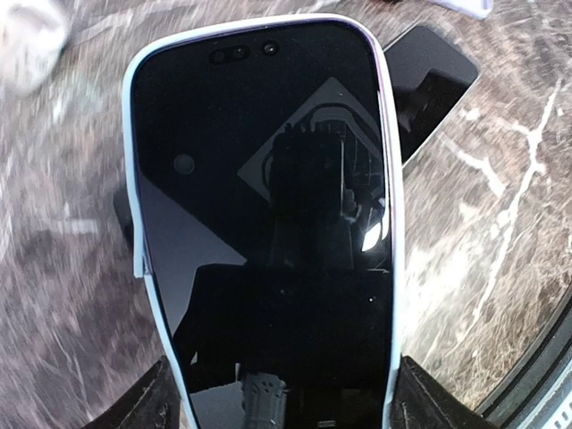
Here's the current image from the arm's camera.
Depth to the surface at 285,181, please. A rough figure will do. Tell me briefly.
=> The surface at 285,181 appears at a camera distance of 8 centimetres.
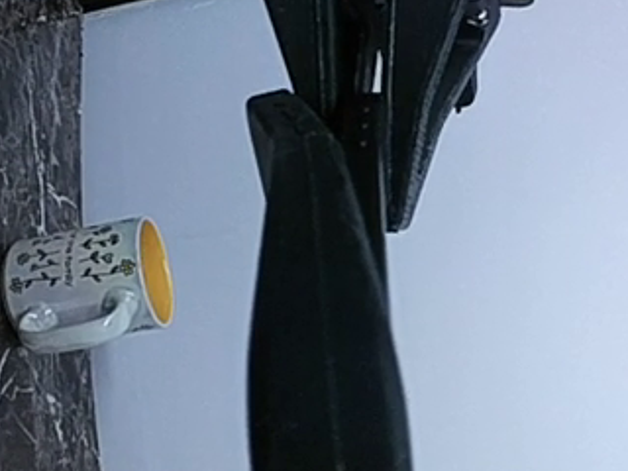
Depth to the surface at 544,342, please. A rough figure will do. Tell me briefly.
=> The surface at 544,342 appears at a camera distance of 65 centimetres.
